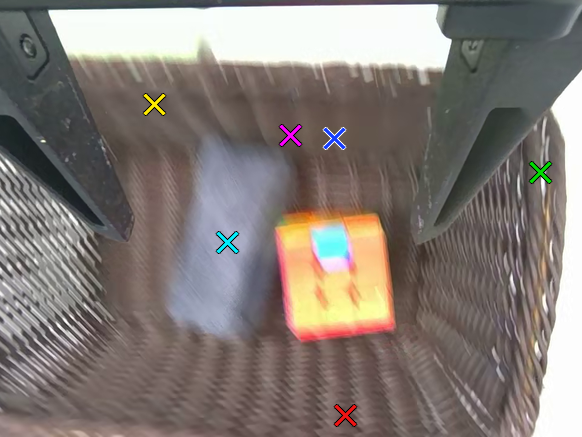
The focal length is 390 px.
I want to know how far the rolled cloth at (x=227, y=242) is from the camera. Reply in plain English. 0.240 m or so.
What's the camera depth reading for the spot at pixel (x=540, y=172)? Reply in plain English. 0.176 m.
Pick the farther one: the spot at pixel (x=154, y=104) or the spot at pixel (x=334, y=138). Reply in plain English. The spot at pixel (x=334, y=138) is deeper.
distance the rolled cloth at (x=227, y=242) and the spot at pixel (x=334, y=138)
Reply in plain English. approx 0.091 m
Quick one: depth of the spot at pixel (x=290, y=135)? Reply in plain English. Its depth is about 0.233 m.
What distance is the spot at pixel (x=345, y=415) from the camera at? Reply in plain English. 0.230 m from the camera.
